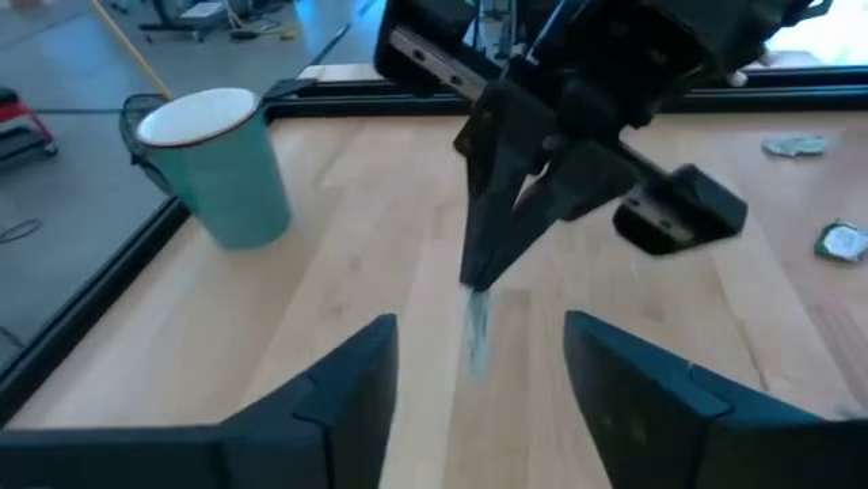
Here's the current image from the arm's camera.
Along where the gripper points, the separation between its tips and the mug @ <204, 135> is 9.0 in.
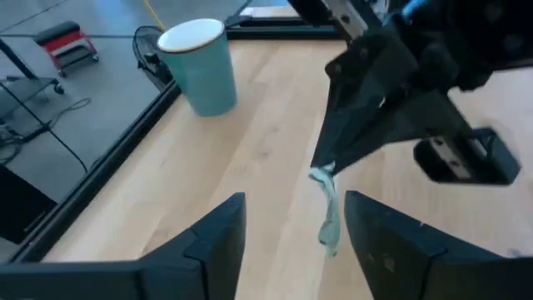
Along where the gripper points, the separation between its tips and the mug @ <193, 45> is 10.3 in.
